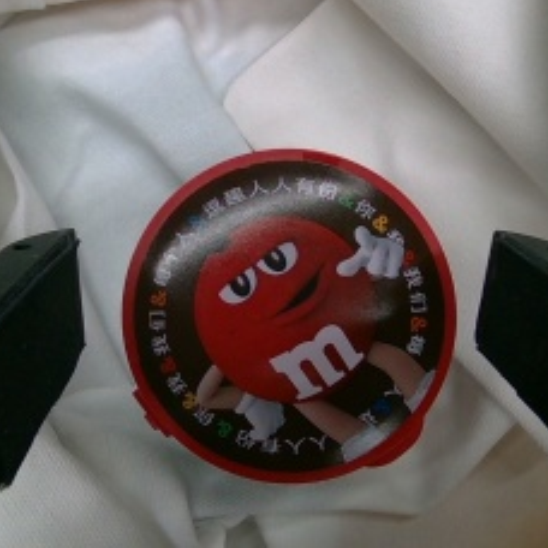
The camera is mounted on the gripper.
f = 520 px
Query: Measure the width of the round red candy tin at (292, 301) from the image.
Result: 2.4 inches.
